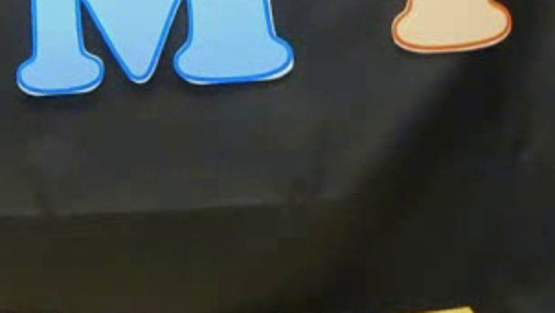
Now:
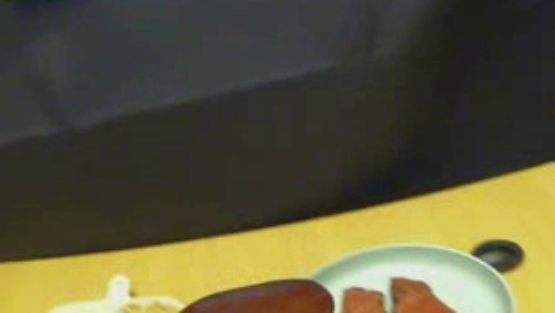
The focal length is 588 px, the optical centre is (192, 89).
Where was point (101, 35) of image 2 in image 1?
[92, 143]
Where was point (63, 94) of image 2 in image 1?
[49, 184]
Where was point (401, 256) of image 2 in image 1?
out of view
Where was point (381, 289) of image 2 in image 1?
out of view
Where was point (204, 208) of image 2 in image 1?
[150, 300]
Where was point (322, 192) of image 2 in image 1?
[254, 302]
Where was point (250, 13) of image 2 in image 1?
[220, 144]
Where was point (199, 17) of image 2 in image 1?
[176, 140]
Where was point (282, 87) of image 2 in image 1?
[235, 209]
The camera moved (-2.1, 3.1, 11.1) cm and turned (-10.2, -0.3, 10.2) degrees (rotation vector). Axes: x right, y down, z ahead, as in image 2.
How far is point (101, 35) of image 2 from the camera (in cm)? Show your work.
In image 1: (92, 143)
Lens distortion: too large to triangulate
Depth by eye: about 61.8 cm
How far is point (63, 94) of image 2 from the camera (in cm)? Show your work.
In image 1: (49, 184)
Lens distortion: too large to triangulate
Depth by eye: about 64.0 cm
